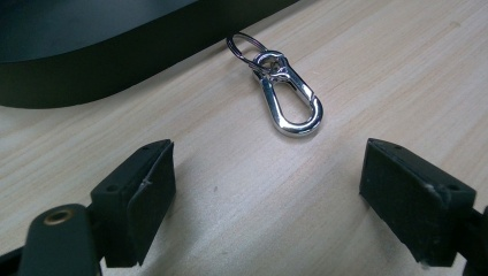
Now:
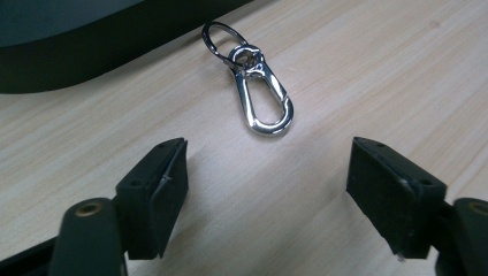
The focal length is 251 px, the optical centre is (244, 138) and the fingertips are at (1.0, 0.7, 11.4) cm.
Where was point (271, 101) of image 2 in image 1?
[297, 103]
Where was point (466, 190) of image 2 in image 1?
out of view
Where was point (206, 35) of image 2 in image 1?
[231, 42]
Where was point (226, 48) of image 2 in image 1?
[250, 56]
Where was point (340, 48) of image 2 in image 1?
[361, 51]
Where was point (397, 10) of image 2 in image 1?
[414, 14]
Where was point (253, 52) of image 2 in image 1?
[277, 56]
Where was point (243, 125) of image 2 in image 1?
[271, 128]
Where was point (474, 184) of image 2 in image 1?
out of view
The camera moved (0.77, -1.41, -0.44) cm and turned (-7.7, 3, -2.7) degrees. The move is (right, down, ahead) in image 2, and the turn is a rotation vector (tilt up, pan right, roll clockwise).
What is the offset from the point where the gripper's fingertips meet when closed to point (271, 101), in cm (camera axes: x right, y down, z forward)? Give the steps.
In image 1: (297, 103)
Lens distortion: small
Corrected for the turn = (297, 103) rotated by (7.7, -3, 2.7) degrees = (287, 71)
Disparity in y = 71 - 101 = -30 px
Pixels from centre = 71 - 138 = -67 px
Depth = (focal length * move down - pixels from centre * move ahead) / disparity = (251 * (-1.41) - (-67) * (-0.44)) / (-30) = (-353.91 - 29.48) / (-30) = -383.39 / (-30) = 12.8 cm
Right of the camera = (x - centre x) * depth / focal length = (271 - 244) * 12.8 / 251 = 1.4 cm
Down from the camera = (y - centre y) * depth / focal length = (101 - 138) * 12.8 / 251 = -1.9 cm
Offset = (right, down, depth) - fingertips = (1.4, -1.9, 12.8) - (1.0, 0.7, 11.4) = (0.4, -2.6, 1.4) cm
Between the fingers? no
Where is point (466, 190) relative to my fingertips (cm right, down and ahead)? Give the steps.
In image 1: out of view, so can't triangulate
Depth ~ 11.9 cm
Right of the camera ~ 10.7 cm
Down from the camera ~ 2.5 cm
Offset = (right, down, depth) - fingertips = (10.7, 2.5, 11.9) - (1.0, 0.7, 11.4) = (9.7, 1.8, 0.5) cm
Between the fingers? no
